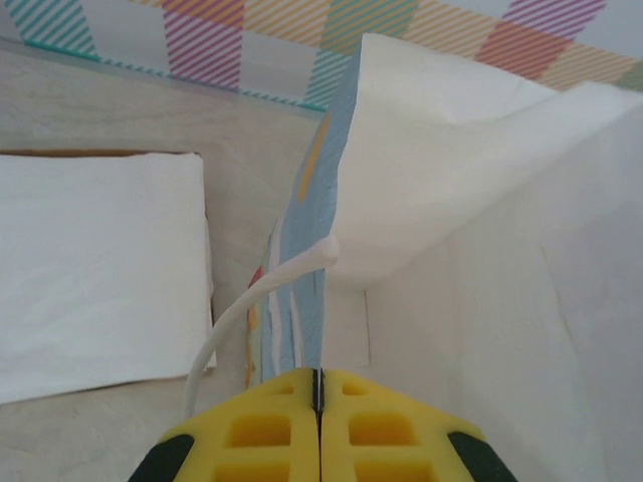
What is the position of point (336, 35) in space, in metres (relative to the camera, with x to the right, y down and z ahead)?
(0.023, -0.231, 0.438)

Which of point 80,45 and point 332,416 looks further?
point 80,45

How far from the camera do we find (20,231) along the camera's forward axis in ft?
1.032

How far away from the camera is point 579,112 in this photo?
0.504 feet

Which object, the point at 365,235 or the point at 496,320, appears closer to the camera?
the point at 496,320

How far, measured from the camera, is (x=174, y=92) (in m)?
0.480

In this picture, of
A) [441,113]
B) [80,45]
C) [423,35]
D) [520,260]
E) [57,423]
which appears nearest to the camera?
[441,113]

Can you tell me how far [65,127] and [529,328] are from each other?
47.9 cm

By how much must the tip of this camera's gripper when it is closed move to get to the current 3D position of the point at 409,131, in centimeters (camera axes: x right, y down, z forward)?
(3.6, -7.9, 6.1)

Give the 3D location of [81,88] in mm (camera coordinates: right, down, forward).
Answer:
(-272, -178, 454)

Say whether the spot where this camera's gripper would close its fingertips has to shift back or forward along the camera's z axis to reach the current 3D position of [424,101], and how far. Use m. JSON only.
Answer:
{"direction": "forward", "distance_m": 0.047}

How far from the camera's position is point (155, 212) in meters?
0.346

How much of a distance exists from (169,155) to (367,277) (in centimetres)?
21.7

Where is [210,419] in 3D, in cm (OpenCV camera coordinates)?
(-1.8, 3.0, 6.7)

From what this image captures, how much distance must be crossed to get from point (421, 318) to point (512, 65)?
13.94 inches

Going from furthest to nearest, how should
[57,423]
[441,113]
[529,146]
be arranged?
[57,423], [529,146], [441,113]

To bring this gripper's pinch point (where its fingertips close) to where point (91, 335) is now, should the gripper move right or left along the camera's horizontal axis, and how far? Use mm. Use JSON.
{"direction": "left", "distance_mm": 169}

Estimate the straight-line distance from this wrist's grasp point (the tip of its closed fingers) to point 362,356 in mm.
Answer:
253

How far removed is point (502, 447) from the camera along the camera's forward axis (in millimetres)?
196

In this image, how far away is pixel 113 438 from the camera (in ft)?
1.061

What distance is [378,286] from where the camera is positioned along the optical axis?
32.8 cm

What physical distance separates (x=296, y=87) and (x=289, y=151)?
92mm

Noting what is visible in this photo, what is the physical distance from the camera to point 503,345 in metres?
0.204

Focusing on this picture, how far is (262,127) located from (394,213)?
317 millimetres

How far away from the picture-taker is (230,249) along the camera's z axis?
16.28 inches
